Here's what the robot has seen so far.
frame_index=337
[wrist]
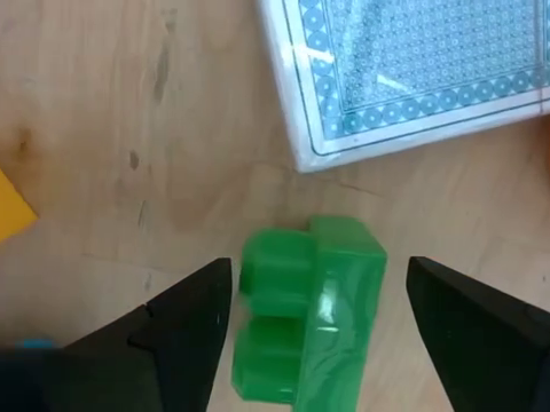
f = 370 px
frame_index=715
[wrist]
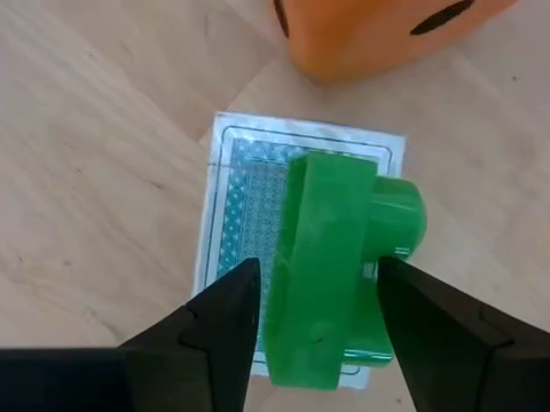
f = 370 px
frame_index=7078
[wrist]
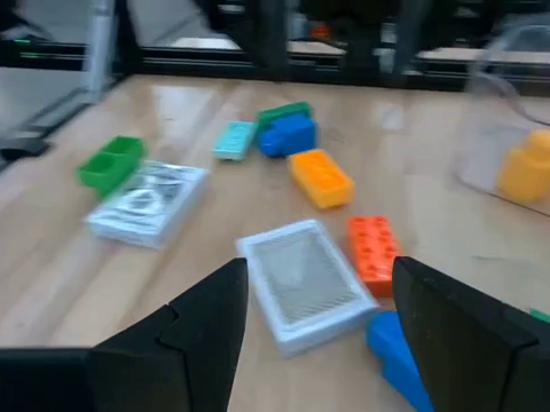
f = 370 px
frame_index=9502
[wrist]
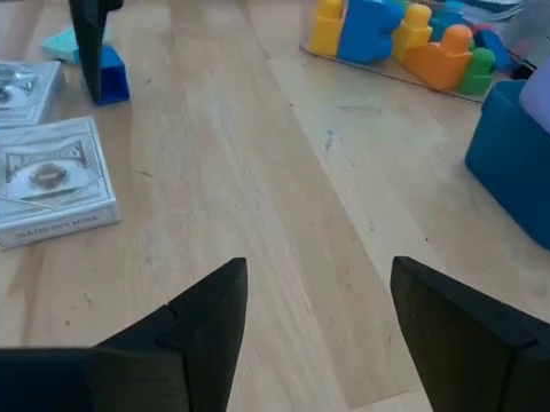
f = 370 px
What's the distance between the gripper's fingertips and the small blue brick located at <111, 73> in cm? 27.4
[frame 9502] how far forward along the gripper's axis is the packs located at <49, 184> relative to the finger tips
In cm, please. 11.3
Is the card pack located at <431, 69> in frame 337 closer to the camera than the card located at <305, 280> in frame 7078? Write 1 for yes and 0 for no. 1
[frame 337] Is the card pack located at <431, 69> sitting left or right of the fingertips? right
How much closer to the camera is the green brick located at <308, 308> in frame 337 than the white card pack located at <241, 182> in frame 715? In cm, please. 2.4
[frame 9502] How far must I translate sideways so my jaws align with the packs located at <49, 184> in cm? left: 14.9
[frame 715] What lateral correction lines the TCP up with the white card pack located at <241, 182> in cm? left: 2.5
